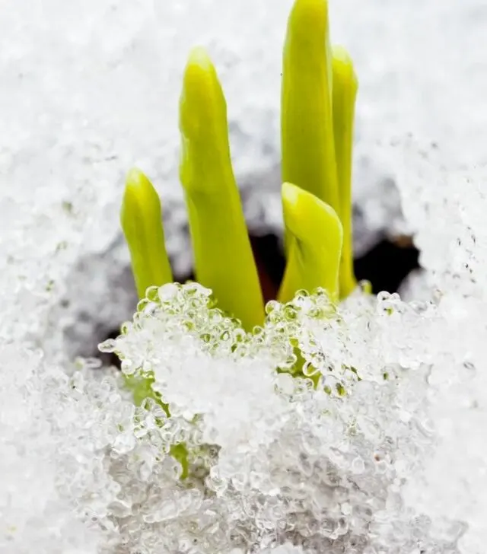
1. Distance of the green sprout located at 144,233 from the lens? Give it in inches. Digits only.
9.4
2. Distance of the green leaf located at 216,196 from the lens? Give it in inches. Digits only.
9.1
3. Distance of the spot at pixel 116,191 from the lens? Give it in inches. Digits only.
11.3
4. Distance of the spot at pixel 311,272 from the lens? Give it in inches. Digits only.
9.3
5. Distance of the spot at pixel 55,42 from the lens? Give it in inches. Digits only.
12.1
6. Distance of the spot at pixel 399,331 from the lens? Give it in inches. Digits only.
9.2
